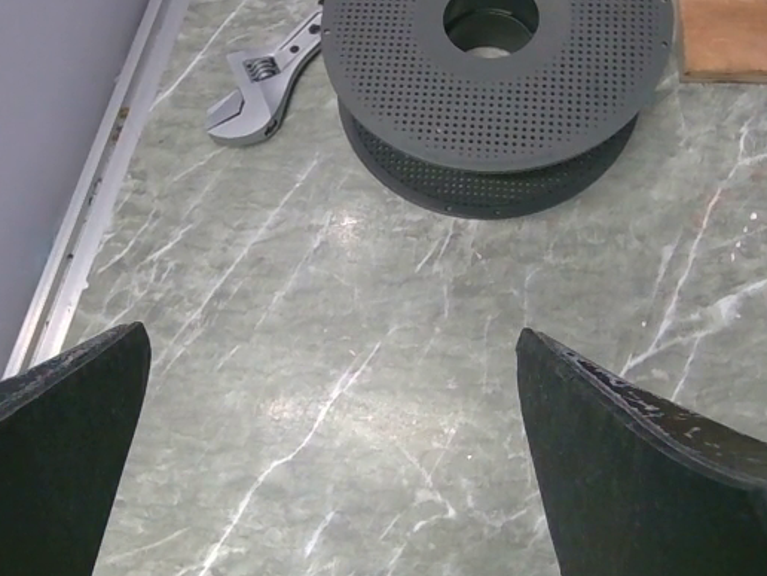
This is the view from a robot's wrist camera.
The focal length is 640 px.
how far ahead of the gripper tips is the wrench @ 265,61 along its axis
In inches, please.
Estimated 12.2 in.
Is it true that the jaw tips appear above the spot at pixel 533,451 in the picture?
Yes.
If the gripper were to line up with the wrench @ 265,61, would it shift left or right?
Going by the photo, left.
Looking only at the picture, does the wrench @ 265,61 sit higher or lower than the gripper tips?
In the picture, the wrench @ 265,61 appears higher than the gripper tips.
